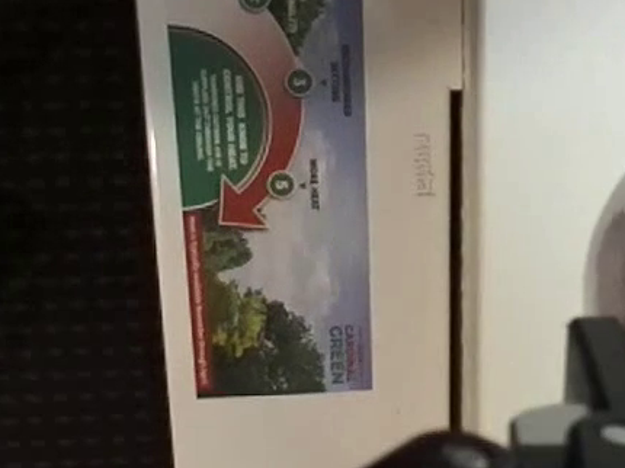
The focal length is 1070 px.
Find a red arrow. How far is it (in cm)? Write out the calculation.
Pixel: (239, 202)
Edge pixels: (236, 226), (287, 91)
Size in pixels = √((287 - 236)² + (226 - 91)²) = 144 px
True size ≈ 5.9 cm
Depth = focal length × true size / size in pixels = 1070 × 5.9 / 144 = 43.8 cm
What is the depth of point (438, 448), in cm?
12.1
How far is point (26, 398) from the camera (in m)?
1.114
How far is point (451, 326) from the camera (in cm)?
46.3
